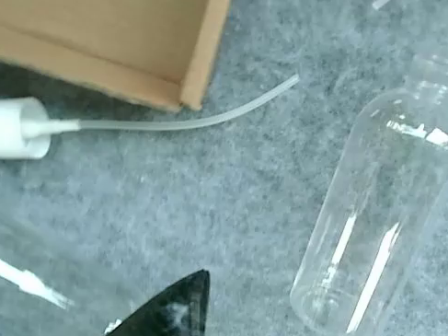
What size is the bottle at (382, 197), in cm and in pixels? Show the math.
True size ≈ 13.4 cm
Endpoints: (324, 334), (442, 58)
Apparent size = √((442 − 324)² + (334 − 58)²) = 300 px
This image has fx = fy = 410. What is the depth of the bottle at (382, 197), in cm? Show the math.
Depth = focal length × true size / apparent size = 410 × 13.4 / 300 = 18.3 cm
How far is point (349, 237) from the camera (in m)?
0.188
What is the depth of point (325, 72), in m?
0.164
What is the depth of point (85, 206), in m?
0.185
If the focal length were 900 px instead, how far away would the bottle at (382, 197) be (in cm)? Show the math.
Depth = focal length × true size / apparent size = 900 × 13.4 / 300 = 40.2 cm
